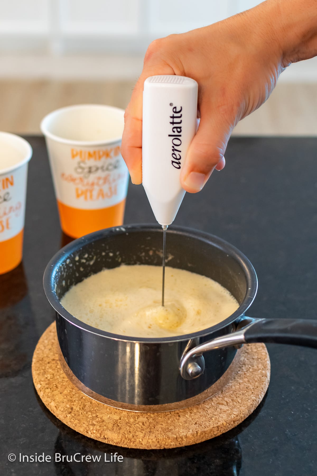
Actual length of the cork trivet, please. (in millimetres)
159 millimeters
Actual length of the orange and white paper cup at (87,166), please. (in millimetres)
125 millimeters
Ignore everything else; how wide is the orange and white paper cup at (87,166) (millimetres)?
73 millimeters
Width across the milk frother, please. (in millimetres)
31 millimeters
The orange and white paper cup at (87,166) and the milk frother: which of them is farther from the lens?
the orange and white paper cup
